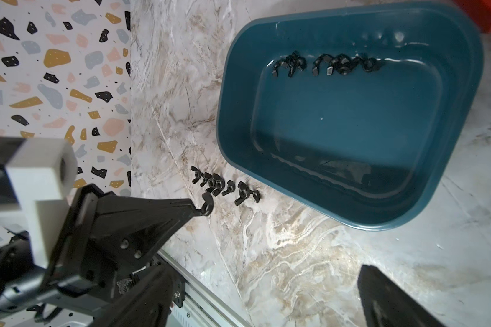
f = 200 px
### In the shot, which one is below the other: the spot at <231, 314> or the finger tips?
In the shot, the spot at <231, 314> is below the finger tips.

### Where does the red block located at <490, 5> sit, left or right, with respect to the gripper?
Confirmed: right.

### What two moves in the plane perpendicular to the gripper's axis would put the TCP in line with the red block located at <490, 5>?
It's 6.2 inches to the right and 4.7 inches up in the gripper's frame.

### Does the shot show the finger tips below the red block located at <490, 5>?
Yes.

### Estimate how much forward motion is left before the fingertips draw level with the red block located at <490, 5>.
That'd be 4.4 inches.

